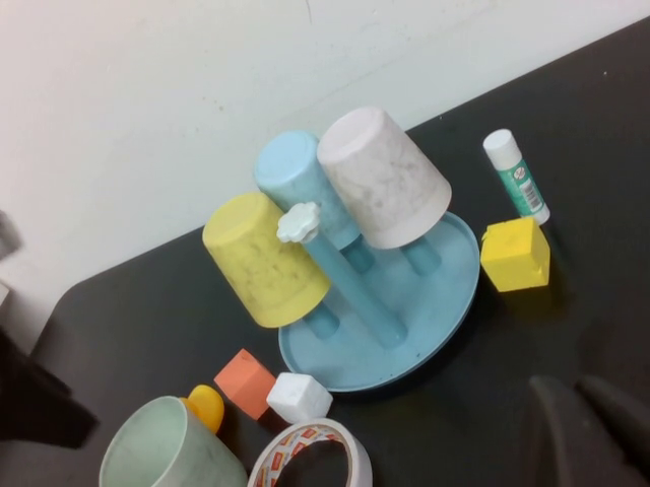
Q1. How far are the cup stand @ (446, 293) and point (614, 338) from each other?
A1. As the crow flies, the cup stand @ (446, 293) to point (614, 338) is 10.1 centimetres.

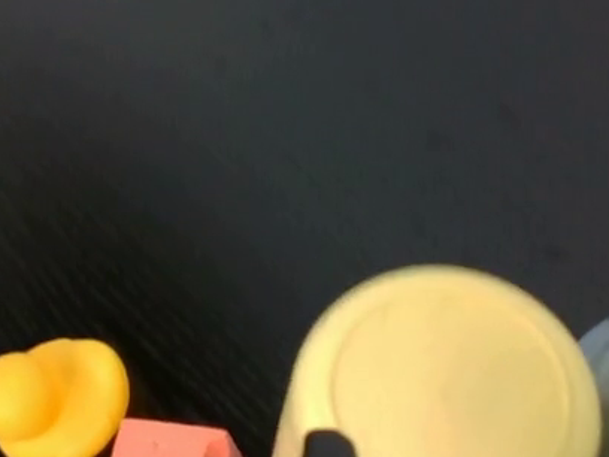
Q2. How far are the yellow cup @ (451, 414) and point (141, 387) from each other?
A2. As the crow flies, the yellow cup @ (451, 414) to point (141, 387) is 16.6 centimetres.

